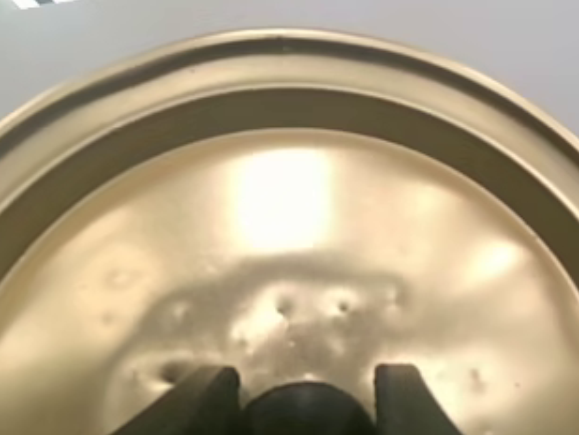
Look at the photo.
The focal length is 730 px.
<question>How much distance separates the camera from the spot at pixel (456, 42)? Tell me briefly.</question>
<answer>Roughly 43.0 centimetres from the viewpoint.</answer>
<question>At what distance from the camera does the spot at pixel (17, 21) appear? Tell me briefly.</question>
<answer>Depth: 48.1 centimetres.</answer>
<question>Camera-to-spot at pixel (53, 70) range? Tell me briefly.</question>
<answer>About 45.6 centimetres.</answer>
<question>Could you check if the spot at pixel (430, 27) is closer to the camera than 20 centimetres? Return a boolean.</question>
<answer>False</answer>
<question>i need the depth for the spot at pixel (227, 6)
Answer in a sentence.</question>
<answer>It's roughly 46.2 centimetres from the lens.</answer>
